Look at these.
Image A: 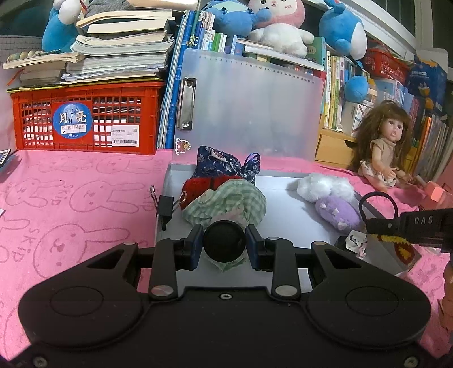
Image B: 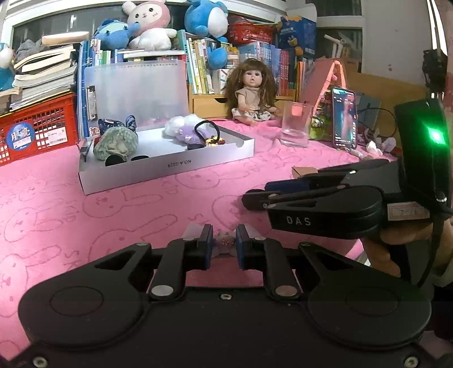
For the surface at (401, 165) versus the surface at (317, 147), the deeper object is the surface at (317, 147).
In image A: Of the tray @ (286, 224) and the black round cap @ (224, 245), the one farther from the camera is the tray.
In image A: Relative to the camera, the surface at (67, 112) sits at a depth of 0.33 m.
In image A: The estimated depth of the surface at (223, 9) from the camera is 0.37 m.
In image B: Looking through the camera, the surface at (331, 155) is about 0.44 m away.
